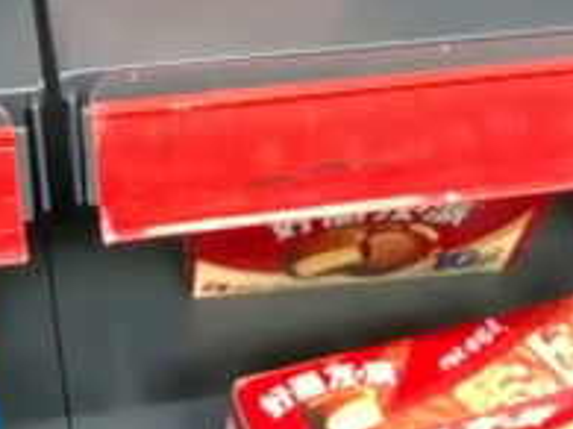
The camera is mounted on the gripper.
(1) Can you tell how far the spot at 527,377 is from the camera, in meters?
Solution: The camera is 0.553 meters from the spot at 527,377.
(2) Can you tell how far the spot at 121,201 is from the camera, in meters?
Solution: The camera is 0.256 meters from the spot at 121,201.
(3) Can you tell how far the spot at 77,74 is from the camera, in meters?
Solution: The camera is 0.247 meters from the spot at 77,74.
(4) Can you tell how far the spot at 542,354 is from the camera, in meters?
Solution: The camera is 0.560 meters from the spot at 542,354.
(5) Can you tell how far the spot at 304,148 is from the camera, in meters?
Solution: The camera is 0.265 meters from the spot at 304,148.
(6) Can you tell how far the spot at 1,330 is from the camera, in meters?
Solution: The camera is 0.648 meters from the spot at 1,330.
